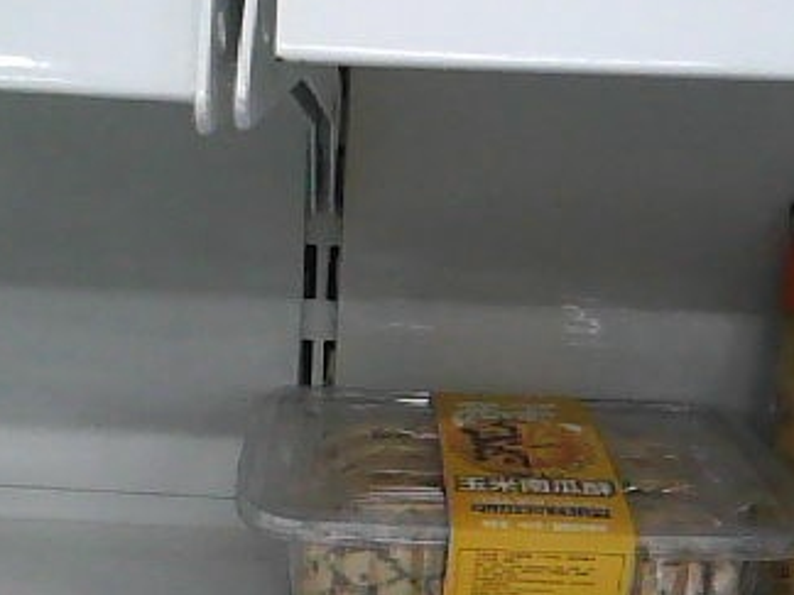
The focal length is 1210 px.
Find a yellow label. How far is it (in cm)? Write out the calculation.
Position in the image: (542, 547)
Endpoints: (448, 547), (634, 539)
Apparent span = sqrt((634 - 448)^2 + (547 - 539)^2) = 186 px
Real span ≈ 7.2 cm
Depth = focal length * real span / apparent span = 1210 * 7.2 / 186 = 46.8 cm
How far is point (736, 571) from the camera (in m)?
0.495
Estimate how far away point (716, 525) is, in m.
0.485
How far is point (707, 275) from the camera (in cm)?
59.9
